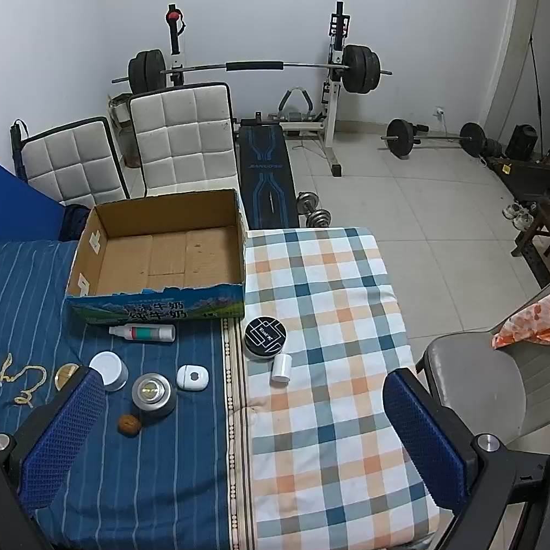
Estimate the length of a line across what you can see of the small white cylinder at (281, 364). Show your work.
Actual size ≈ 5.8 cm
Edges: (279, 385), (283, 352)
Size in the image = √((283 - 279)² + (385 - 352)²) = 33 px
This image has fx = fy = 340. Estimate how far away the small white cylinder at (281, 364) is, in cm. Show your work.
Distance = focal length · actual size / size in the image = 340 · 5.8 / 33 = 59.8 cm
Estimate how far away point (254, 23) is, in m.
1.72
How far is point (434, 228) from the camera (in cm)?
176.4
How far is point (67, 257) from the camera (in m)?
0.75
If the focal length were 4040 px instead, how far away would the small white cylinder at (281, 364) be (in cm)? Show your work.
Distance = focal length · actual size / size in the image = 4040 · 5.8 / 33 = 710.1 cm
